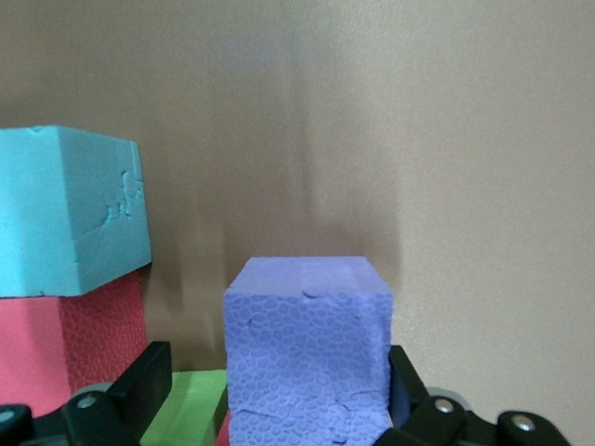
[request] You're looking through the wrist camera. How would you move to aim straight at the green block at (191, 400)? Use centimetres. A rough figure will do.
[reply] 4 centimeters left, then 2 centimeters down
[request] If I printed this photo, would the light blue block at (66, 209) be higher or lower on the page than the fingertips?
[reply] Higher
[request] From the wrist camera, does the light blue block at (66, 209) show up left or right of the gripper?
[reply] Left
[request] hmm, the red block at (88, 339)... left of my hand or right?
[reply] Left
